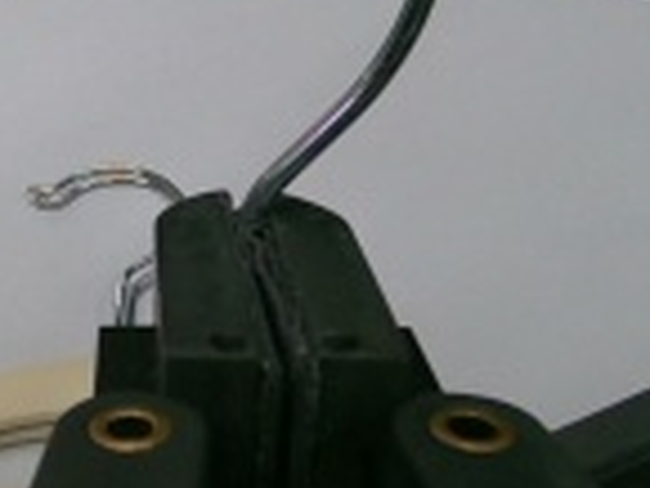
I'm wondering how far pixel (x=91, y=257) is from pixel (x=401, y=149). Report lengths in cm. Leave out the unit.
11

Check which of pixel (x=239, y=387) and pixel (x=91, y=257) is farther from the camera.
pixel (x=91, y=257)

Compute the depth of pixel (x=401, y=149) in camera coordinates. Report lengths in cm. Leave out the unit.
34

